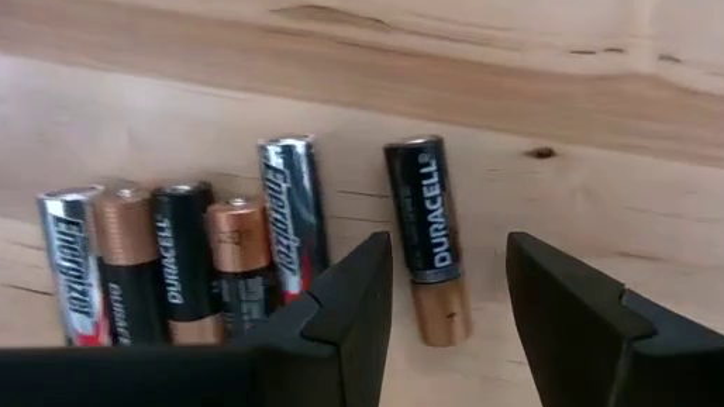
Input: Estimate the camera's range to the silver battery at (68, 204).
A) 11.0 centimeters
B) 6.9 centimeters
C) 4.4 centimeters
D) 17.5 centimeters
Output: A) 11.0 centimeters
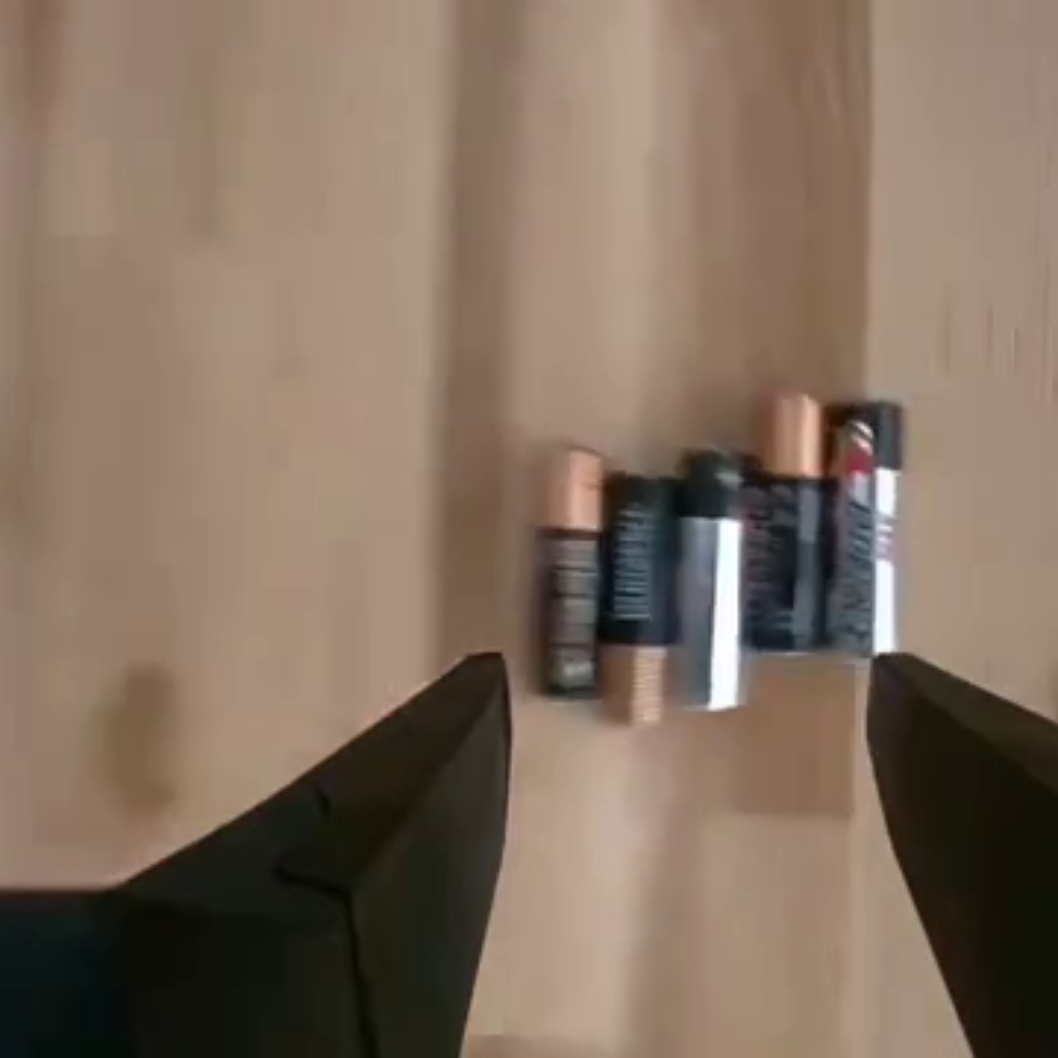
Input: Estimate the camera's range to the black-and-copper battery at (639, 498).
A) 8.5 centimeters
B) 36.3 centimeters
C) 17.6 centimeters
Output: C) 17.6 centimeters
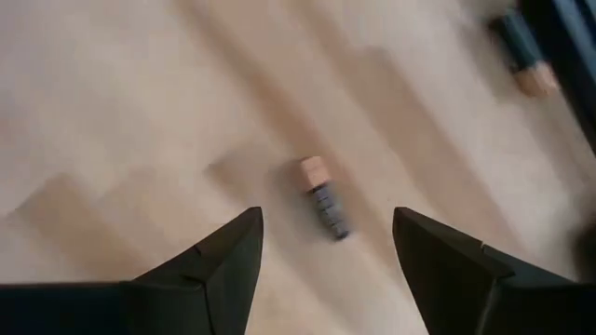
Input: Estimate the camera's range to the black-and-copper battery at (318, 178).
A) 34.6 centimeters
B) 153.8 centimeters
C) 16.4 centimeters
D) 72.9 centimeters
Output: C) 16.4 centimeters
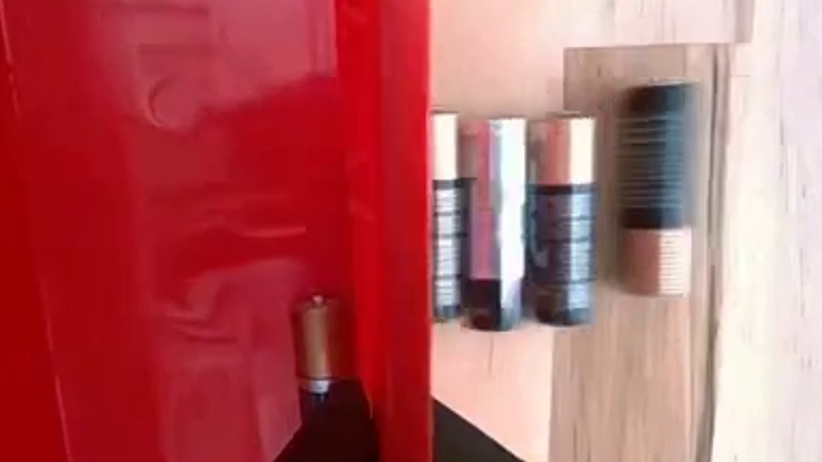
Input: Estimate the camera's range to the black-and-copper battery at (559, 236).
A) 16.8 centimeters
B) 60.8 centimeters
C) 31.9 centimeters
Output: A) 16.8 centimeters
